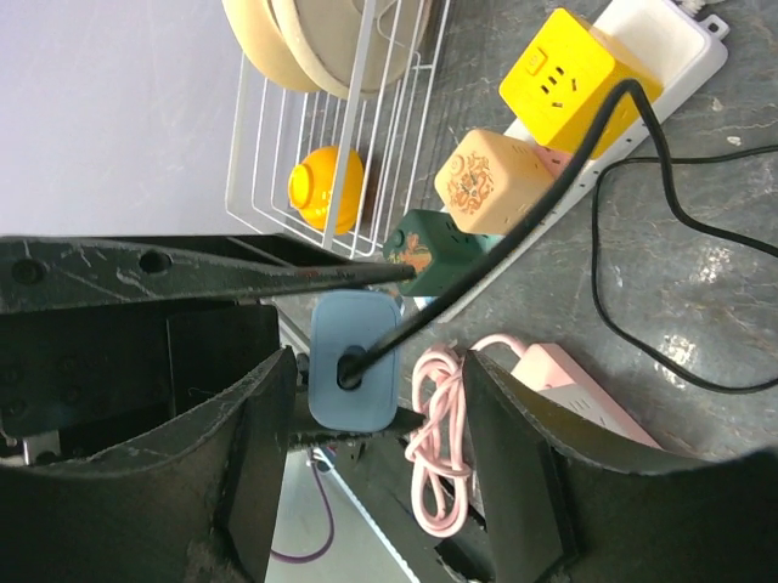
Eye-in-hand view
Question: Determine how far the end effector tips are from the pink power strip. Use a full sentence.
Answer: From the fingertips, the distance to the pink power strip comes to 9.4 inches.

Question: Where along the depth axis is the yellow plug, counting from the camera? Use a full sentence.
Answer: The yellow plug appears at a camera distance of 10.6 inches.

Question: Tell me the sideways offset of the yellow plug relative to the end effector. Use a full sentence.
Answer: To be in line with the yellow plug, the fingertips should slide 4.3 inches to the right.

